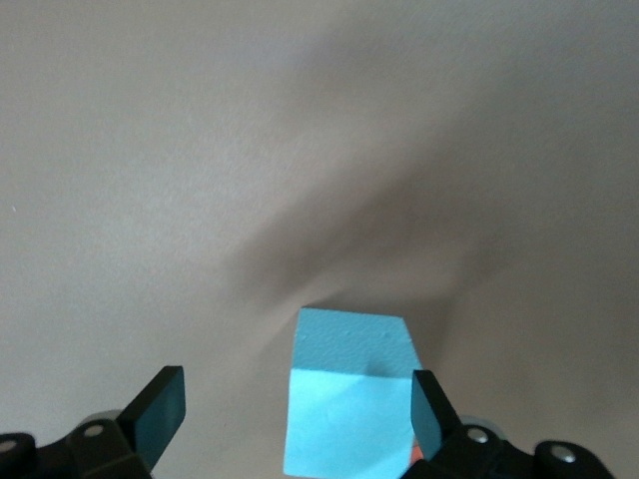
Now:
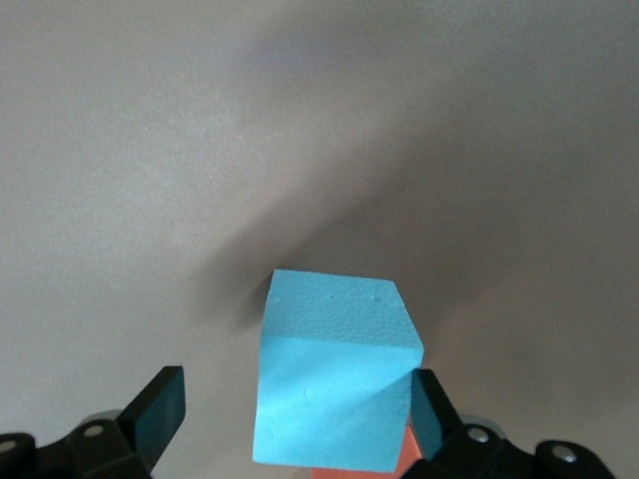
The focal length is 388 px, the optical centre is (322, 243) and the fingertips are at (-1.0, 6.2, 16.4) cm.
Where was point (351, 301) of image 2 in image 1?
[366, 337]
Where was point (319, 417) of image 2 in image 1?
[339, 437]
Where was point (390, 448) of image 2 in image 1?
[399, 463]
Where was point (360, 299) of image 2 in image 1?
[373, 335]
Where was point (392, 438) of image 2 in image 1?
[401, 455]
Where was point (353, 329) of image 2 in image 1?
[367, 363]
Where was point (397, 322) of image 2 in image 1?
[404, 357]
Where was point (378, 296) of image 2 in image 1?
[389, 333]
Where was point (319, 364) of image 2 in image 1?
[339, 392]
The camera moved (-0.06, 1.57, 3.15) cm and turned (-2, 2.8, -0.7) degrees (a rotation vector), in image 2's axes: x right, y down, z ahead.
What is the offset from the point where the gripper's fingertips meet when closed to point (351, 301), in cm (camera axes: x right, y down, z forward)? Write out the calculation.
Match in image 1: (366, 337)
Lens distortion: small
With the camera's turn undone = (366, 337) rotated by (2, -2.8, 0.7) degrees = (346, 323)
Shift in y = 323 − 301 = 22 px
Pixels from centre = 323 − 243 = 80 px
Depth = (focal length × move down − pixels from centre × move ahead) / shift = (388 × 1.57 − 80 × 3.15) / 22 = (609.16 − 252) / 22 = 357.16 / 22 = 16.2 cm
Right of the camera = (x − centre x) × depth / focal length = (351 − 322) × 16.2 / 388 = 1.2 cm
Down from the camera = (y − centre y) × depth / focal length = (301 − 243) × 16.2 / 388 = 2.4 cm
From the fingertips = (right, down, depth) − fingertips = (1.2, 2.4, 16.2) − (-1.0, 6.2, 16.4) = (2.2, -3.8, -0.2) cm
Between the fingers? no
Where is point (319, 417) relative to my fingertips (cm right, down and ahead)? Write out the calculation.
Match in image 1: (339, 437)
Lens distortion: small
With the camera's turn undone = (339, 437) rotated by (2, -2.8, 0.7) degrees = (318, 420)
Shift in y = 420 − 417 = 3 px, too small to triangulate
Estimated depth ≈ 14.7 cm
Right of the camera = (x − centre x) × depth / focal length = (319 − 322) × 14.7 / 388 = -0.1 cm
Down from the camera = (y − centre y) × depth / focal length = (417 − 243) × 14.7 / 388 = 6.6 cm
From the fingertips = (right, down, depth) − fingertips = (-0.1, 6.6, 14.7) − (-1.0, 6.2, 16.4) = (0.9, 0.4, -1.7) cm
Between the fingers? yes
